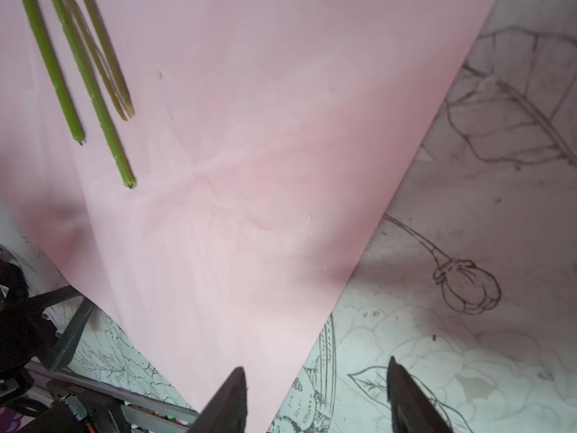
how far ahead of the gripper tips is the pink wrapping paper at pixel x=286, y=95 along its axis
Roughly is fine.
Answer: 6 cm.
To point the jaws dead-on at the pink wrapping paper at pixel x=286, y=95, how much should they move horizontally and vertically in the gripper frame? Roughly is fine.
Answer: Left 1 cm; up 8 cm.
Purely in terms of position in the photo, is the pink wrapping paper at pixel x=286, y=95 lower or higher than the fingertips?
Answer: Higher.
